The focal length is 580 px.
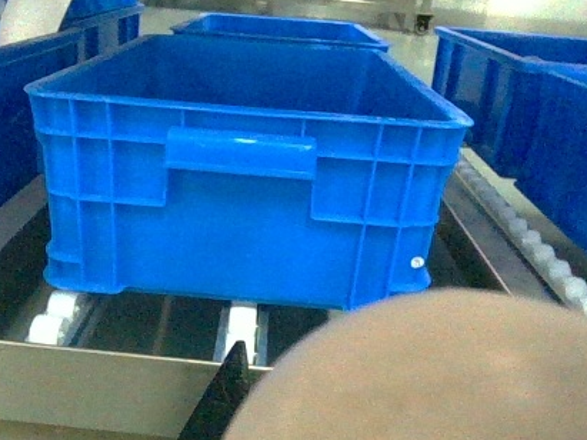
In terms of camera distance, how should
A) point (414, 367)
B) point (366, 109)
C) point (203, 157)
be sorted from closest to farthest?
point (414, 367), point (203, 157), point (366, 109)

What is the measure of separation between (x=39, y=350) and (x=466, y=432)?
1.105 feet

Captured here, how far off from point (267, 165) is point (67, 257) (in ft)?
0.577

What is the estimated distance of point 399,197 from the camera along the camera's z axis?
1.362ft

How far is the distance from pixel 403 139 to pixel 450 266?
0.242 metres

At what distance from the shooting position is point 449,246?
2.049 ft

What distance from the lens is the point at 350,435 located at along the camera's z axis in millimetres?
77

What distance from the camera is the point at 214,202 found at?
412 millimetres

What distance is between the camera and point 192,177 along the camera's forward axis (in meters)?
0.403

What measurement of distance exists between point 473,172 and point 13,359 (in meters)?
0.697

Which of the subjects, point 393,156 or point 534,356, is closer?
point 534,356

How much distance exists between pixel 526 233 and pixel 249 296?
0.384 m

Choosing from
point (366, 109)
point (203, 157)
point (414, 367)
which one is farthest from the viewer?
point (366, 109)

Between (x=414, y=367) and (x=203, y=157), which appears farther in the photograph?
(x=203, y=157)

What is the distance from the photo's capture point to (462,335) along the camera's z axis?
3.49 inches

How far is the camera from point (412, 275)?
0.447 metres

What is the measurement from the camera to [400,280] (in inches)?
17.62

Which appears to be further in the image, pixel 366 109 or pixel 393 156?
pixel 366 109

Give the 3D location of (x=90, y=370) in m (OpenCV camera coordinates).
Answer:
(-0.130, 0.097, 0.358)

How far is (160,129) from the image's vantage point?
1.261 ft

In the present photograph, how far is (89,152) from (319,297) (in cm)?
20.6

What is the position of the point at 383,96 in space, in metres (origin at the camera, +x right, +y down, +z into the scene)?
(0.100, -0.140, 0.655)

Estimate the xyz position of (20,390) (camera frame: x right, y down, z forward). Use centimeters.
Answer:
(-18.1, 11.4, 36.6)
